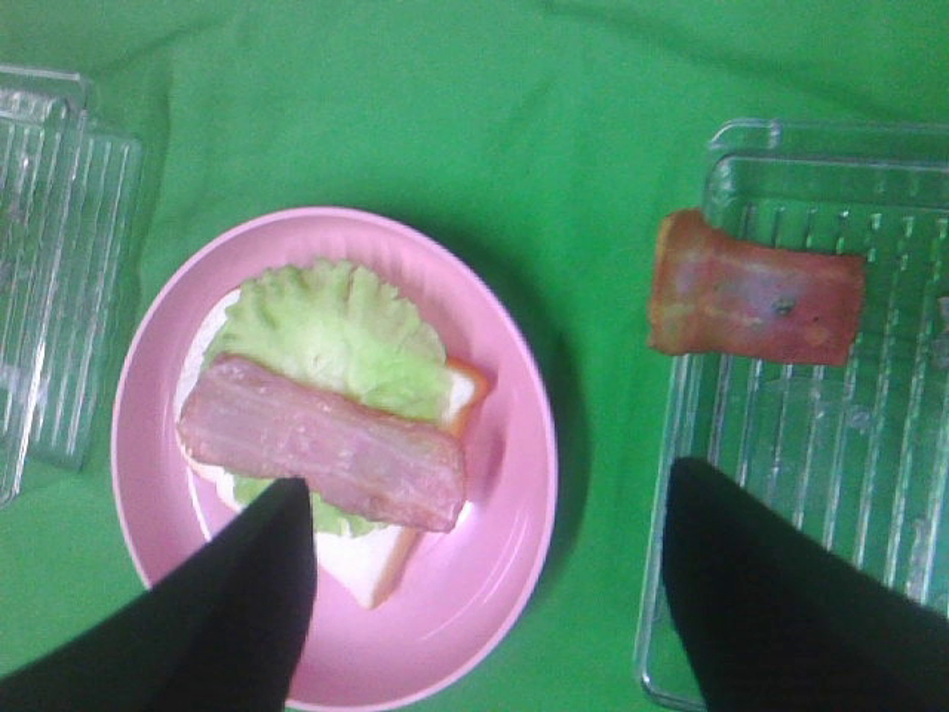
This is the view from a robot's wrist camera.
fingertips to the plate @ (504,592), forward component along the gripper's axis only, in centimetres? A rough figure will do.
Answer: The plate @ (504,592) is 14 cm ahead.
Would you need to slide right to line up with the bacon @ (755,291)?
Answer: Yes.
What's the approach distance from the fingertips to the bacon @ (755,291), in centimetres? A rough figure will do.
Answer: Looks like 17 cm.
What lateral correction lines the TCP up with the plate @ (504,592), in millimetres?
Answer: Probably 15 mm to the right.
